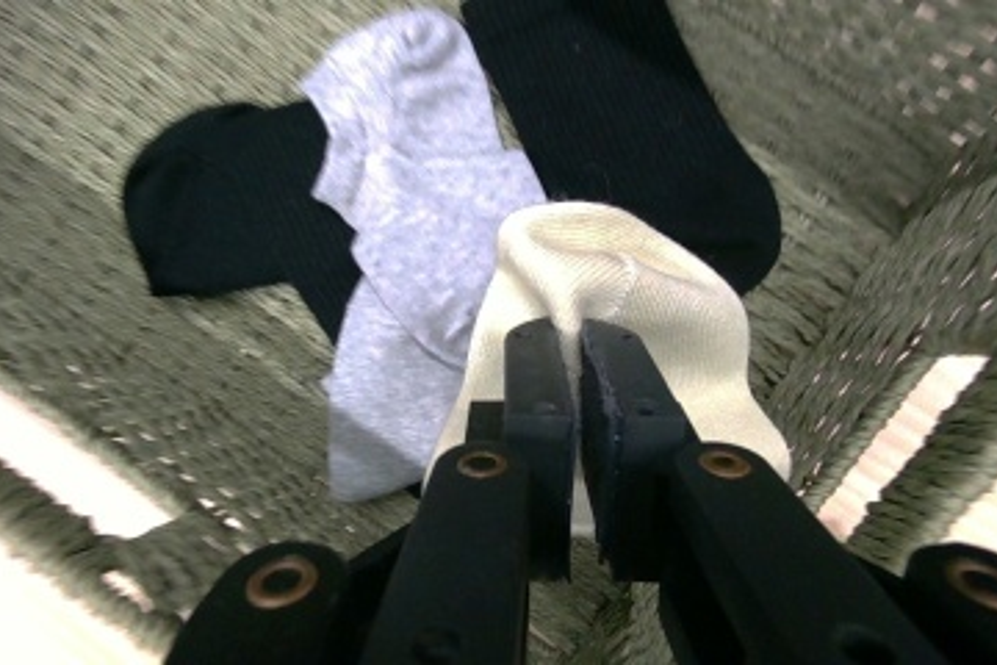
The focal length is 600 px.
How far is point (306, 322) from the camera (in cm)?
25.0
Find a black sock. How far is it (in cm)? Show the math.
Location: (630, 145)
Edges: (544, 181), (704, 88)
Span in the image = √((704 − 544)² + (181 − 88)²) = 185 px
Actual span ≈ 7.2 cm
Distance from the camera = focal length × actual span / span in the image = 600 × 7.2 / 185 = 23.4 cm
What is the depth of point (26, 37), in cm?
25.3
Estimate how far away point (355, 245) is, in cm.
21.8
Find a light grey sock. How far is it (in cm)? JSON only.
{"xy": [422, 184], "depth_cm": 22.4}
